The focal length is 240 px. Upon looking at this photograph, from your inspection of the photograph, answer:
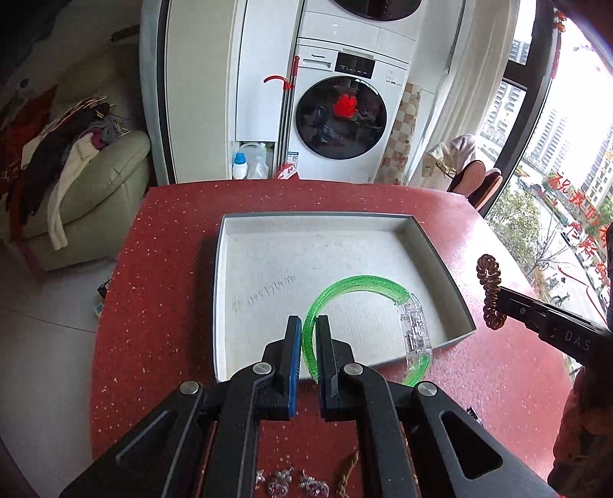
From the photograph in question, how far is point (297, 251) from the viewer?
0.314 meters

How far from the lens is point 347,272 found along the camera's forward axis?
302mm

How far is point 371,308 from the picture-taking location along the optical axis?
272 millimetres

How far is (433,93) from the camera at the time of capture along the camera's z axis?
1086 millimetres

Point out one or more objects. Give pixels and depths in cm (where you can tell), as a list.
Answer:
- washing machine [345, 115]: 105.7 cm
- red speckled desk [161, 268]: 26.8 cm
- green bangle [364, 291]
- shallow white tray [230, 238]: 31.1 cm
- hair tie [490, 291]

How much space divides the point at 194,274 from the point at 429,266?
325mm

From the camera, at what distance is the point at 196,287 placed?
26.1 centimetres

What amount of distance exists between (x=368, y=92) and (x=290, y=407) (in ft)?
4.324

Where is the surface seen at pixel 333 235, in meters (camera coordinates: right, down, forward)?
(0.035, -0.038, 0.343)

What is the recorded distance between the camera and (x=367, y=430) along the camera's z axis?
4.8cm

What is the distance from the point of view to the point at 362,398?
0.206ft

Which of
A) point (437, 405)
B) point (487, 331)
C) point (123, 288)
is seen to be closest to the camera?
point (437, 405)

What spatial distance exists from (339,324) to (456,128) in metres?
1.274

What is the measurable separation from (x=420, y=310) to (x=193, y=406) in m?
0.134

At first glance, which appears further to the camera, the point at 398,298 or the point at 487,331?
the point at 487,331

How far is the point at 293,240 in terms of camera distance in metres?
0.326

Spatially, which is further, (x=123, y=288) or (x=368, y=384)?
(x=123, y=288)

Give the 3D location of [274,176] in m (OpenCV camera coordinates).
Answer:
(-0.164, -0.408, 1.076)
